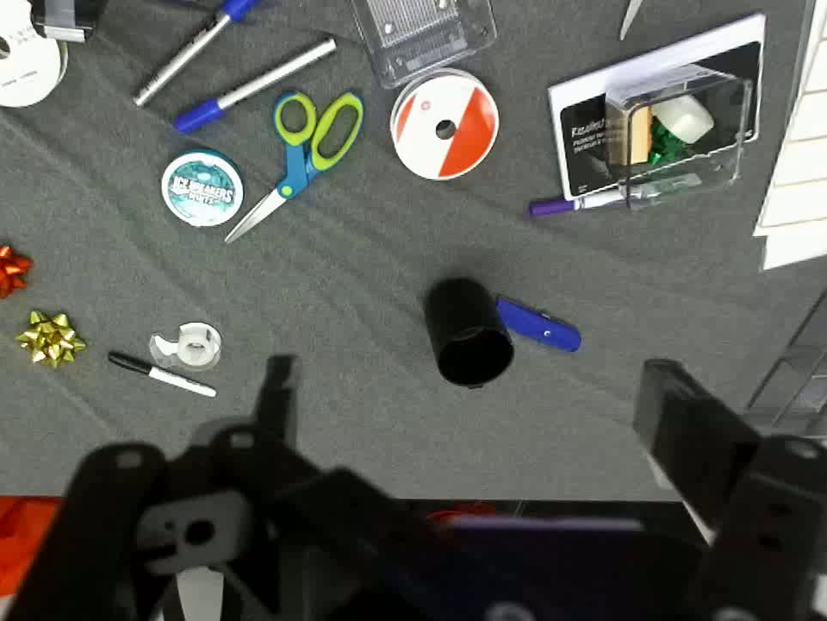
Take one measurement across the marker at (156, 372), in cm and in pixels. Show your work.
Physical span ≈ 13.9 cm
Edges: (108, 355), (215, 394)
Span in pixels = √((215 - 108)² + (394 - 355)²) = 114 px
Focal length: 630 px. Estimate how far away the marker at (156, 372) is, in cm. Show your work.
Depth = focal length × physical span / span in pixels = 630 × 13.9 / 114 = 76.8 cm
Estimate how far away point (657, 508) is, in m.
1.103
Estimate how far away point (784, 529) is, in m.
0.088
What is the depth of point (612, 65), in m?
0.596
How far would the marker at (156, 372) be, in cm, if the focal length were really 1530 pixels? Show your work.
Depth = focal length × physical span / span in pixels = 1530 × 13.9 / 114 = 186.6 cm
